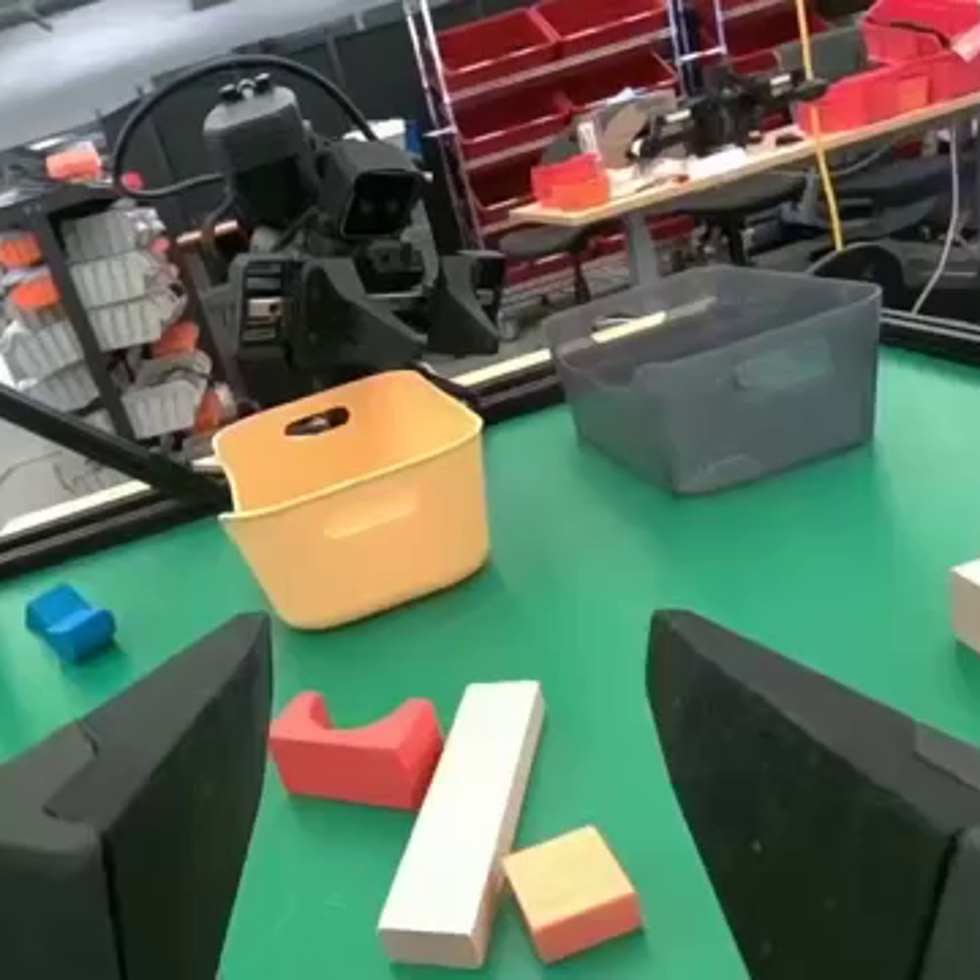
Operator: Down or up: in the picture, where is the red bar block located at [363, 763] compared with the orange bin located at [357, 515]?
a. down
b. up
Robot: a
Operator: Would a 17 inches forward shift leave the gripper's fingertips short of the red bar block located at [363, 763]?
a. No
b. Yes
Robot: a
Operator: As seen in the frame, on which horizontal side of the red bar block located at [363, 763] are the fingertips?
a. left
b. right
Robot: b
Operator: Relative to the orange bin located at [357, 515], is the gripper positioned on the left or the right in this image?
a. left
b. right
Robot: b
